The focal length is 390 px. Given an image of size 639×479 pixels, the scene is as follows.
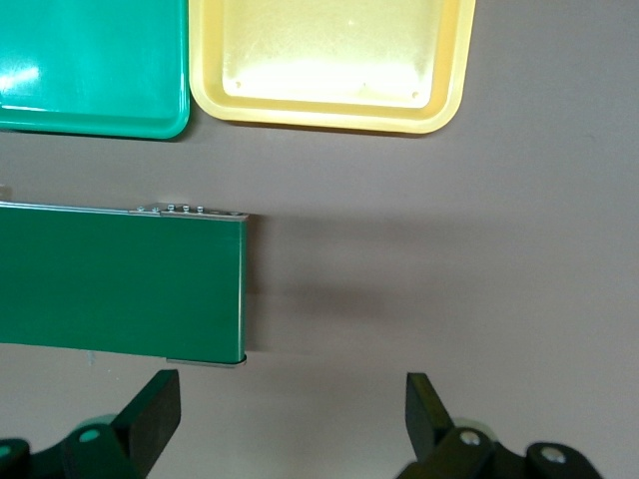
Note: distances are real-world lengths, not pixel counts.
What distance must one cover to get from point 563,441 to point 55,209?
2.065 feet

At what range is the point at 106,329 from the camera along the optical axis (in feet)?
1.300

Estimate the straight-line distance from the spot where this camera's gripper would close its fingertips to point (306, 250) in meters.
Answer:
0.278

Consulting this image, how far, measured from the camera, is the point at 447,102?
36.8cm

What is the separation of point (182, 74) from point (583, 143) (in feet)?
1.354

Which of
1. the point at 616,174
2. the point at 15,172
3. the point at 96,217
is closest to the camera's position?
the point at 96,217

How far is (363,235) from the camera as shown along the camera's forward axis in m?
0.428

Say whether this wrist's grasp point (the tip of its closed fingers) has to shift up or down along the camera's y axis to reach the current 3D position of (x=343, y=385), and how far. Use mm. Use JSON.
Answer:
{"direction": "down", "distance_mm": 118}

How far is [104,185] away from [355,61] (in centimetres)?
30.8

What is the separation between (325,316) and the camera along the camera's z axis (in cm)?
45.4

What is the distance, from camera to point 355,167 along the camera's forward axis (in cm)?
41.2

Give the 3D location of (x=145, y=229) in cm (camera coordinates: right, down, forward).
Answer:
(-17.1, -1.2, 37.2)

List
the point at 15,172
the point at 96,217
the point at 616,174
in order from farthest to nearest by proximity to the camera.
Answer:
1. the point at 15,172
2. the point at 616,174
3. the point at 96,217

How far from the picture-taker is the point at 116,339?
0.398 metres

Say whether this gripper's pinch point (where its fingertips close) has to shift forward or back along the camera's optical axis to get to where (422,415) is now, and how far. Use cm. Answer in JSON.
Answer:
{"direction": "back", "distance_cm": 4.2}

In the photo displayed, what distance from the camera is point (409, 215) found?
42.0cm

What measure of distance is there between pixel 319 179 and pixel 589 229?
0.295 meters

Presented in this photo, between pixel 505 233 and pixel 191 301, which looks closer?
pixel 191 301

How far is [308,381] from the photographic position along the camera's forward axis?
47.5cm

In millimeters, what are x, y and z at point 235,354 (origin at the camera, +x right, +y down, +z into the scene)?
(-90, 117, 398)

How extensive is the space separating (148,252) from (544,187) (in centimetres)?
41.1

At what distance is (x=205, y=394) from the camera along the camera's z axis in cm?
48.9

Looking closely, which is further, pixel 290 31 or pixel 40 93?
pixel 40 93

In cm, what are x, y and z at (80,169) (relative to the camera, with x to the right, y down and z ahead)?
(-27.3, -8.1, 43.2)

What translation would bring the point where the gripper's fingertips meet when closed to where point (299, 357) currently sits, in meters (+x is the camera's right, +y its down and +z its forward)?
(-0.017, 0.082, 0.304)

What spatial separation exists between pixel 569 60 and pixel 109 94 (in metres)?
0.472

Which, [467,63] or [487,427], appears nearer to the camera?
[467,63]
